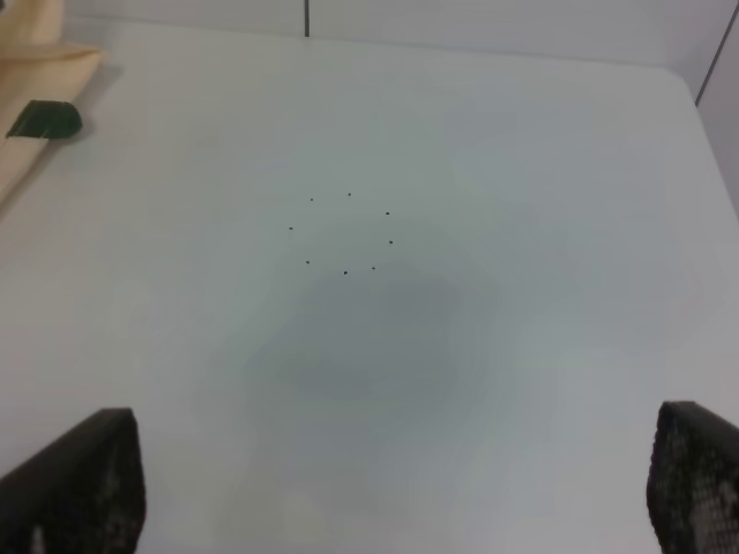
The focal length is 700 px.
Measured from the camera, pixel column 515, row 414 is 415 mm away.
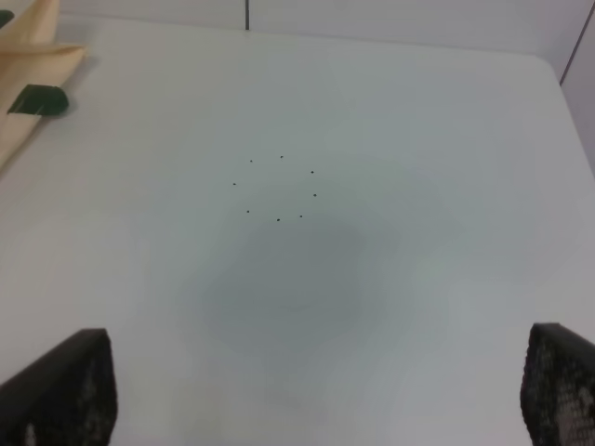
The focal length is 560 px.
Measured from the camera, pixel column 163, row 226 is 480 mm away.
